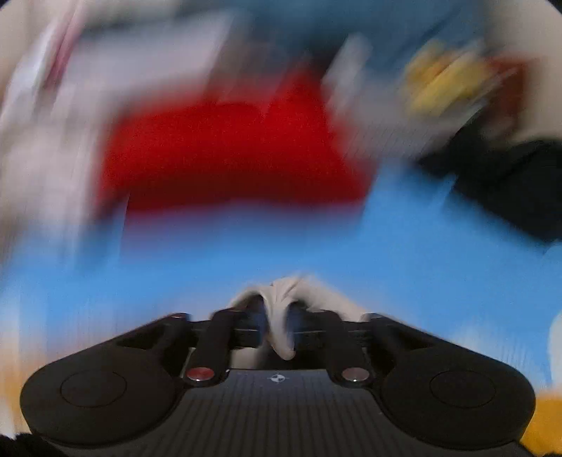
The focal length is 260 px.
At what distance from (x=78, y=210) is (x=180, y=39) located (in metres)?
0.443

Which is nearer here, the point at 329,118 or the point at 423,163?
the point at 329,118

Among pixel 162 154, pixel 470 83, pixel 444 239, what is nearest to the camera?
pixel 162 154

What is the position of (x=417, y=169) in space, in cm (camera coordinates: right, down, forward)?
(41.4, -18.8, 68.0)

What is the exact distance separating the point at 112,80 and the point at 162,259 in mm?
419

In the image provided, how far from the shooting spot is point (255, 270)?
470mm

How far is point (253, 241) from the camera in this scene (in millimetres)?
531

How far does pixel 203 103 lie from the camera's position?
0.467m

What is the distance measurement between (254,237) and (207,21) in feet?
1.706

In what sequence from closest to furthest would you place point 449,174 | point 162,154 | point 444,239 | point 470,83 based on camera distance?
point 162,154 < point 444,239 < point 449,174 < point 470,83

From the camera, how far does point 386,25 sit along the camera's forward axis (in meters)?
1.089

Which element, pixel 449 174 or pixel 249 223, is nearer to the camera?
pixel 249 223

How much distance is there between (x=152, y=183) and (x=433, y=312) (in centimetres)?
52.4

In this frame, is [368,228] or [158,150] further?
[368,228]

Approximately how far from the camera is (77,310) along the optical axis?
1.323 ft

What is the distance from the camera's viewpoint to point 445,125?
800 millimetres

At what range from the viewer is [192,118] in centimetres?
45.0

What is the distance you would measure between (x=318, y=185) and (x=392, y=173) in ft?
1.334

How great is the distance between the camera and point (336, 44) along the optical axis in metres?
0.439

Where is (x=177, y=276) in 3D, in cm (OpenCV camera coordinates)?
(-18.6, 8.0, 47.1)

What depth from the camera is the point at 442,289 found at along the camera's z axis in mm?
387

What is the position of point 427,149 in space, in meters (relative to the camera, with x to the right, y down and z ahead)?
(0.516, -0.289, 0.764)

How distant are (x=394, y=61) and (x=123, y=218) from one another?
1606 mm
